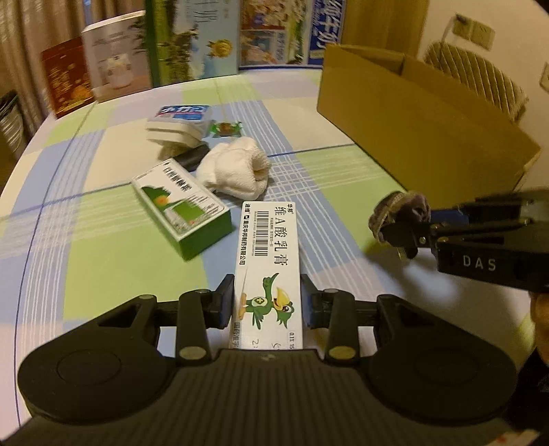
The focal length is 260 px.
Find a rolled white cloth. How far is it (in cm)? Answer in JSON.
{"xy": [236, 168], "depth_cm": 23.4}
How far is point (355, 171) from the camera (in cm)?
31.9
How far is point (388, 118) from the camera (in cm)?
28.2
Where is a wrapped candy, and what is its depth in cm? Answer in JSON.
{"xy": [225, 128], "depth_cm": 34.6}
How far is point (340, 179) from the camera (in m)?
0.30
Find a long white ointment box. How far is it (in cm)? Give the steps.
Position in the image: (269, 260)
Edge pixels: (235, 276), (300, 276)
Apparent size = 300 - 235 = 65 px
Real size ≈ 3.6 cm
Distance = focal length · real size / apparent size = 260 · 3.6 / 65 = 14.4 cm
